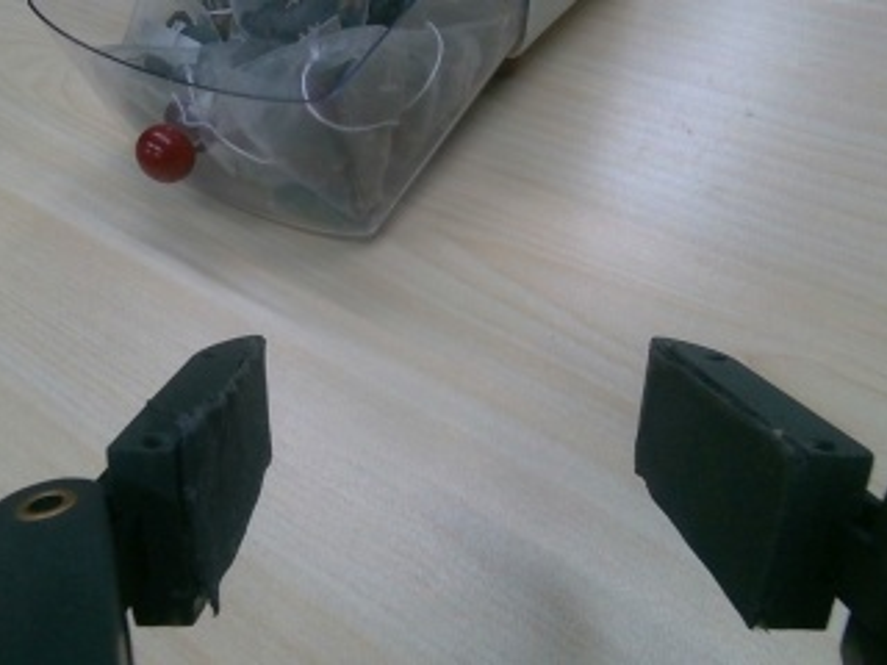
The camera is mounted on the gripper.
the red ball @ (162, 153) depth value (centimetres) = 18.0
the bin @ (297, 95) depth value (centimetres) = 15.5
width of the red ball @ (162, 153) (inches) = 0.7
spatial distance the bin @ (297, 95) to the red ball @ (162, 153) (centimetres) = 5.2
